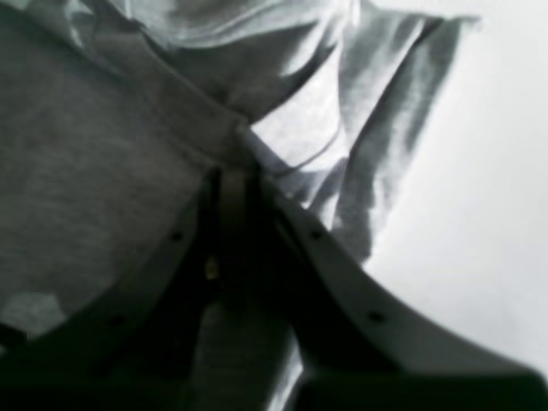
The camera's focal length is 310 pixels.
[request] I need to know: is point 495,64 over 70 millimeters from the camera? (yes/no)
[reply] yes
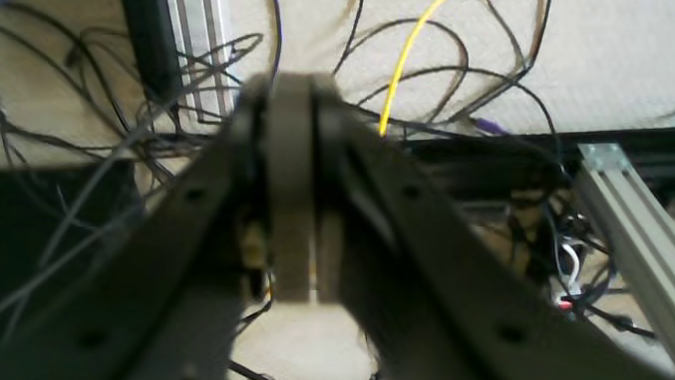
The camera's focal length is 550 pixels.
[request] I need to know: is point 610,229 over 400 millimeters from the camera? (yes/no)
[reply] yes
